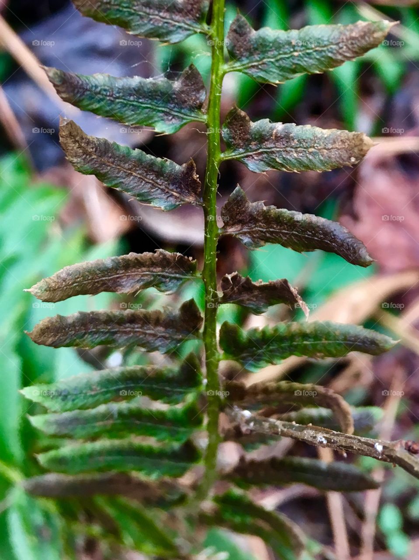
I'd like the distance from the camera to the green leaflet seen at column 119, row 386. A rough figure will do.
169 mm.
How long is the mottled brown leaf seen at column 299, row 341 physically? A rough figure will do.
38 mm.
Could you tell me how long the green leaflet seen at column 119, row 386 is in the real world? A rough figure will do.
40 mm.
